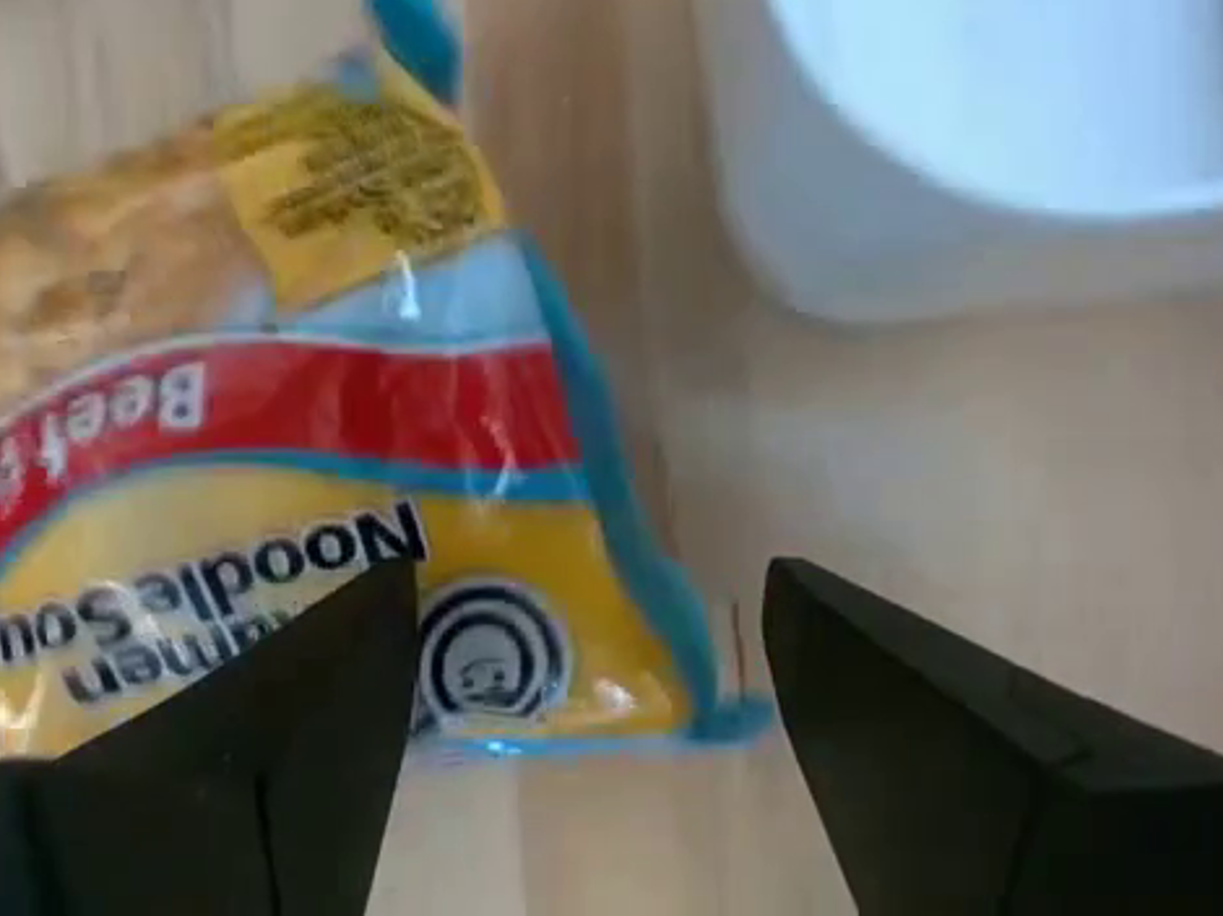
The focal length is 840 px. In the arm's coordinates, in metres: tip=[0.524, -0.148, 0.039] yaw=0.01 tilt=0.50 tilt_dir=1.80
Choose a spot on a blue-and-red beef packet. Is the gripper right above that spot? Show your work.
Blue-and-red beef packet: pixel (196, 503)
Where the gripper would land: (591, 596)
Gap right in the picture: about -0.051 m
Gap up in the picture: about 0.012 m
Picture right, in the arm's axes = (cos(yaw), sin(yaw)) = (cos(0.01), sin(0.01)) = (1.000, 0.010)
Picture up, in the arm's axes = (-sin(yaw), cos(yaw)) = (-0.010, 1.000)
Move = gap right * picture right + gap up * picture up = -0.051 * (1.000, 0.010) + 0.012 * (-0.010, 1.000) = (-0.051, 0.011) m
Target = tip + move = (0.524, -0.148) + (-0.051, 0.011) = (0.473, -0.137) m
Length of the move = sqrt((-0.051)^2 + 0.011^2) = 0.052 m
Lined up (within 0.02 m)? 0.052 >= 0.02, so no
